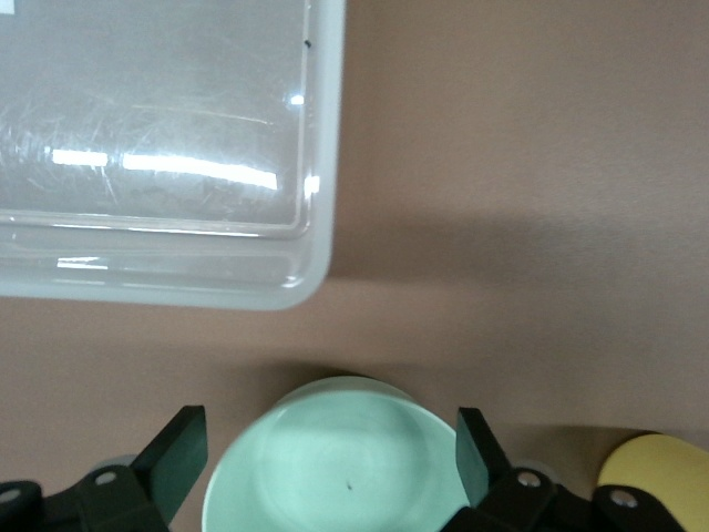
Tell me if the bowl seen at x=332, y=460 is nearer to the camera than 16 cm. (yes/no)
No.
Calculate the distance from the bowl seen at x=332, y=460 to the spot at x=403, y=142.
15.9 cm.
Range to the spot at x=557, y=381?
21.8 cm.
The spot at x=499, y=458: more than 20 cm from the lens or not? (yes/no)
No.
